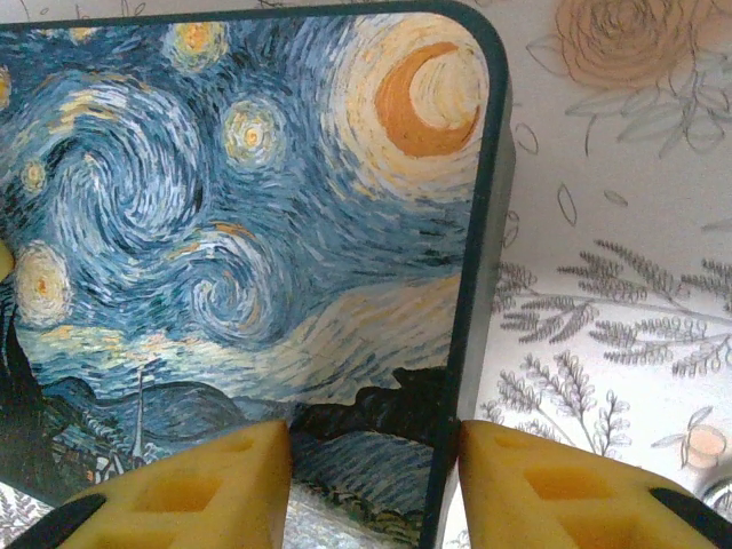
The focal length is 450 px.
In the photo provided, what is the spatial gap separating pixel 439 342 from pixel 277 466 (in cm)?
3.8

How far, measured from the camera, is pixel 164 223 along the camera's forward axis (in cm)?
10.1

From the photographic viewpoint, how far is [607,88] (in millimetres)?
134

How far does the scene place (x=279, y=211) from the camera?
0.090 m

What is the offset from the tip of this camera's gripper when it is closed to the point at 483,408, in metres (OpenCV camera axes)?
(0.038, 0.011, 0.059)

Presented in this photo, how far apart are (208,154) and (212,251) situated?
2.0 centimetres

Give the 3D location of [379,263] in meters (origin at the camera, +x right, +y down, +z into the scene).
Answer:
(0.002, -0.002, 0.083)

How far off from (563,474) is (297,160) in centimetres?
7.3

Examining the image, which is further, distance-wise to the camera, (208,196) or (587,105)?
(587,105)

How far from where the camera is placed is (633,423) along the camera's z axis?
0.448 ft

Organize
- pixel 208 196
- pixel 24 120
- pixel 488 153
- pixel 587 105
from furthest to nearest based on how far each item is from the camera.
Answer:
pixel 587 105 > pixel 24 120 > pixel 208 196 > pixel 488 153

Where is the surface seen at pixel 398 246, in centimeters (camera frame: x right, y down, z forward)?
(0.5, -0.5, 8.2)

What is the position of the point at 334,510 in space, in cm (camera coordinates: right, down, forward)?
(-0.7, 4.8, 8.9)

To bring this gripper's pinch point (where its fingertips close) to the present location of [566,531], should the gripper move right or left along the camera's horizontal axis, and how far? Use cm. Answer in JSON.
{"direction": "right", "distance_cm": 2.5}

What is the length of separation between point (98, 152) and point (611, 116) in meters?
0.143

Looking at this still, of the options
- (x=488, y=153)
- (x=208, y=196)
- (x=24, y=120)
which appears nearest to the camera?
(x=488, y=153)

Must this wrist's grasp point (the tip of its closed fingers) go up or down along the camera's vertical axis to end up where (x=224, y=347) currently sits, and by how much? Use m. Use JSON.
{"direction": "up", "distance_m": 0.020}

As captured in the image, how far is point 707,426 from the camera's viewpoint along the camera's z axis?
130mm

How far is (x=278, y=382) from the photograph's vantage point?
9.3 cm

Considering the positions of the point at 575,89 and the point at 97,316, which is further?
the point at 575,89

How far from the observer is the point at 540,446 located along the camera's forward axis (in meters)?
0.076

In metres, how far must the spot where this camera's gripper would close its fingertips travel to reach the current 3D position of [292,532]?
0.026

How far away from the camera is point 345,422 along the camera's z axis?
0.287 ft

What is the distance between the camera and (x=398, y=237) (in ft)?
0.267

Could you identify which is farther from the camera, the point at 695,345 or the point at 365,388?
the point at 695,345

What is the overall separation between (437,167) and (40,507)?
288mm

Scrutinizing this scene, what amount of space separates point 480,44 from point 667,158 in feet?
0.290
